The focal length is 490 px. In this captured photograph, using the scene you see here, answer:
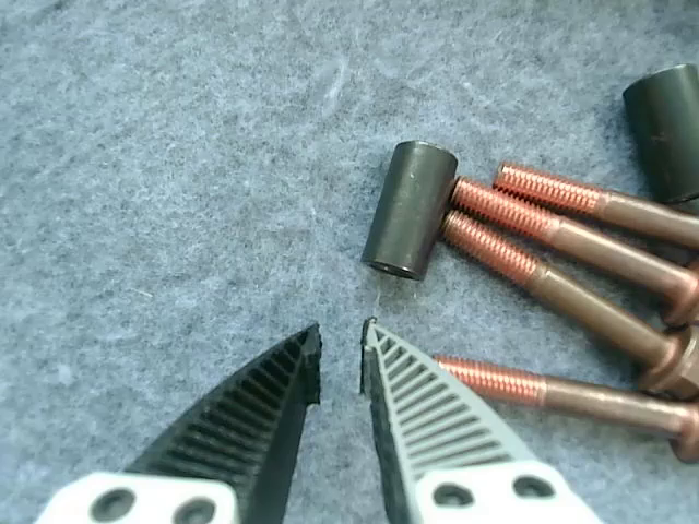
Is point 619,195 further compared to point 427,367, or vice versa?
point 619,195

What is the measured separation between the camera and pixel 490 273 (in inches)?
5.42

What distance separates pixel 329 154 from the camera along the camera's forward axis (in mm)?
144

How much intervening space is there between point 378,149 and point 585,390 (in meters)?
0.085

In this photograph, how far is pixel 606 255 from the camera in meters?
0.129

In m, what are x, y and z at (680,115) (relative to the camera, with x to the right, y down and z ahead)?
(0.085, -0.037, 0.126)

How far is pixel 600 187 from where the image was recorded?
0.459ft

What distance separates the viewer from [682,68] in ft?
0.421

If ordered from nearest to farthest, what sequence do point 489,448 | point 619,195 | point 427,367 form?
point 489,448, point 427,367, point 619,195

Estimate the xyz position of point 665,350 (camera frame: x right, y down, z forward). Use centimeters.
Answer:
(7.8, 2.2, 12.2)

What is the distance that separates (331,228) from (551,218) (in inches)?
2.33

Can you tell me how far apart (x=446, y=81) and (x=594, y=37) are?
1.78 inches

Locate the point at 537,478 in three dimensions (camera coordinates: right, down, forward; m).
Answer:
(0.029, 0.034, 0.077)

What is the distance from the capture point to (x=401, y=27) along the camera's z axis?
14.8 cm

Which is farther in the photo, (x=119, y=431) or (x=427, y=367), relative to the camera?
(x=119, y=431)

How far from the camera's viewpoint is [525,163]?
141 millimetres

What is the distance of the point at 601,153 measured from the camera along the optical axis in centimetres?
14.0

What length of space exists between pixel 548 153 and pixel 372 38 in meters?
0.062

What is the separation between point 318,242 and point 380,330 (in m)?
0.033

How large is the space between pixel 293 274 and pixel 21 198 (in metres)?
0.085

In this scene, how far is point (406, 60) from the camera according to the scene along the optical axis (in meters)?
0.146

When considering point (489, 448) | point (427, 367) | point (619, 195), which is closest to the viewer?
point (489, 448)

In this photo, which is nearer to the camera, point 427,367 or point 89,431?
point 427,367
